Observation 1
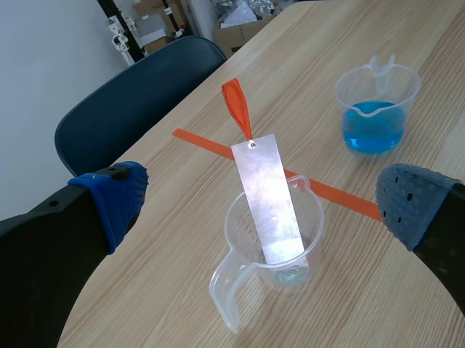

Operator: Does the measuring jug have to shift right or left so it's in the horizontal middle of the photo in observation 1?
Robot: left
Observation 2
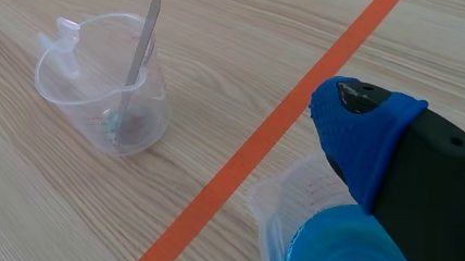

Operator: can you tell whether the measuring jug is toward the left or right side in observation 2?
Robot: left
